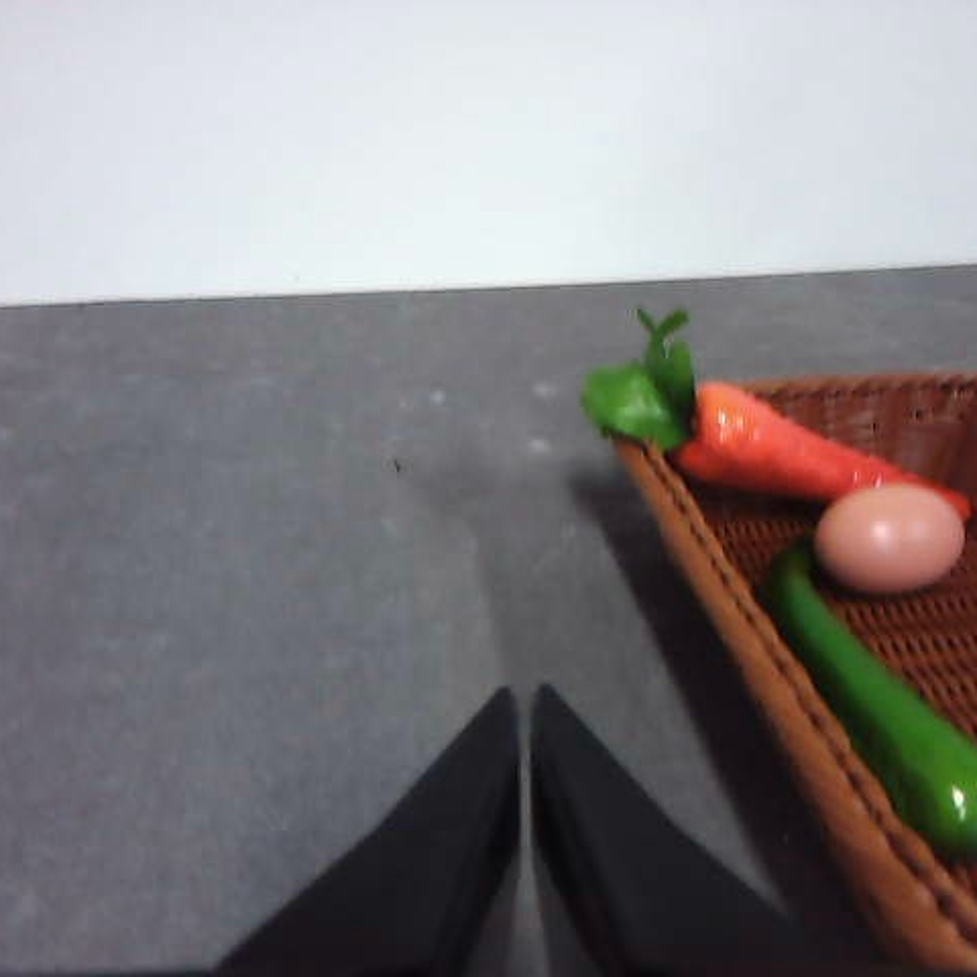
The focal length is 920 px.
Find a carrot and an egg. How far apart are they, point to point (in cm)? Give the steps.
Carrot: pixel (721, 436), depth ~ 38.4 cm
Egg: pixel (888, 538), depth ~ 35.3 cm
Difference across the image ~ 7.0 cm
Depth difference = 38.4 - 35.3 = 3.1 cm
Distance = sqrt(difference across the image**2 + depth difference**2) = sqrt(7.0**2 + 3.1**2) = 7.7 cm
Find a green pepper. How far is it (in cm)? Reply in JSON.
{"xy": [947, 788], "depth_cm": 25.2}
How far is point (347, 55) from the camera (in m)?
0.672
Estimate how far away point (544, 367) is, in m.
0.619
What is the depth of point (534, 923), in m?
0.261
